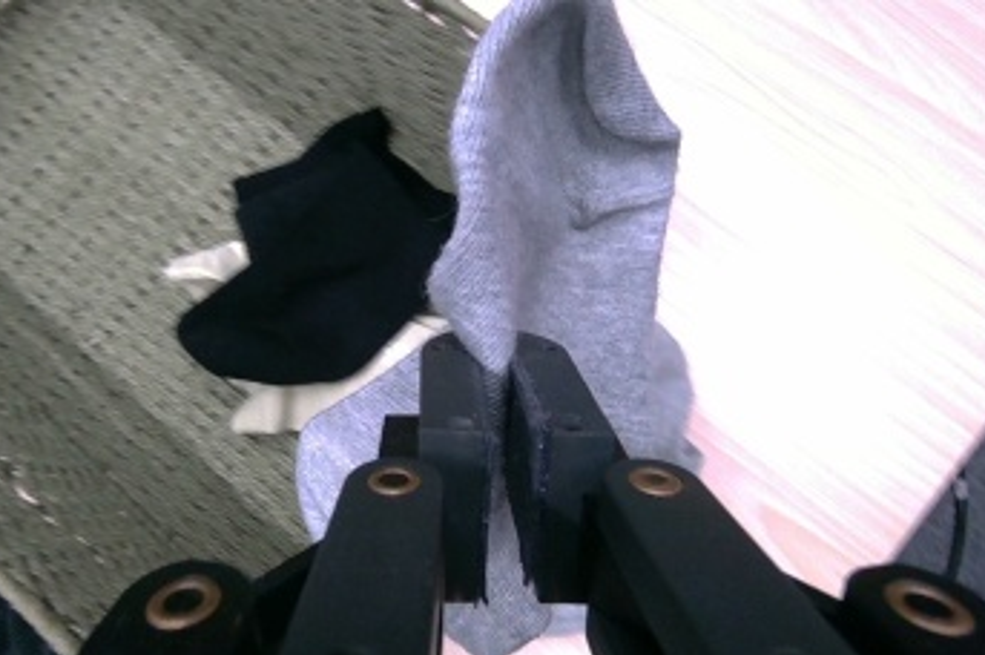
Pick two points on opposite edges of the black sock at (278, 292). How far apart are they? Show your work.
Actual size ≈ 14.6 cm
Opposite edges: (201, 366), (409, 168)
Size in the image = sqrt((409 - 201)^2 + (366 - 168)^2) = 287 px
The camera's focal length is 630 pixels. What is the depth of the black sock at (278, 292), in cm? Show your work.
Distance = focal length * actual size / size in the image = 630 * 14.6 / 287 = 32.0 cm
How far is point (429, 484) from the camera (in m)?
0.072
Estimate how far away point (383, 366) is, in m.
0.301
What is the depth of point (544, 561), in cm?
8.1
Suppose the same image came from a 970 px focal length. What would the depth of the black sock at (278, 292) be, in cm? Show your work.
Distance = focal length * actual size / size in the image = 970 * 14.6 / 287 = 49.3 cm
